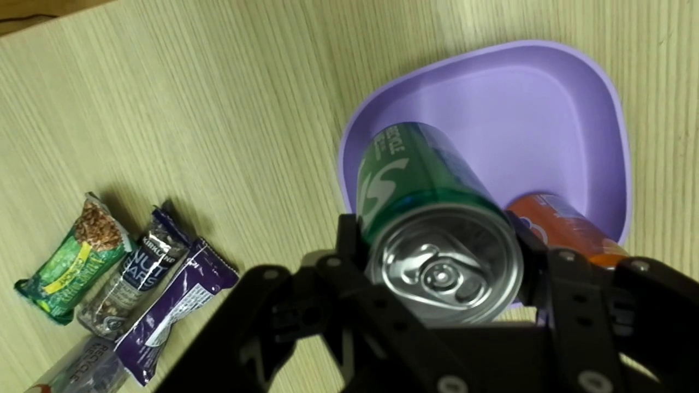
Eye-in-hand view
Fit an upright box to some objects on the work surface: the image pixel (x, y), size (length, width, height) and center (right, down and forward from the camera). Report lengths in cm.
1. green snack bar: [96, 241]; [12.0, 5.4, 2.6]; [-22.4, 5.3, 33.4] cm
2. nut bar: [164, 244]; [13.0, 3.9, 2.1]; [-18.0, 6.8, 33.8] cm

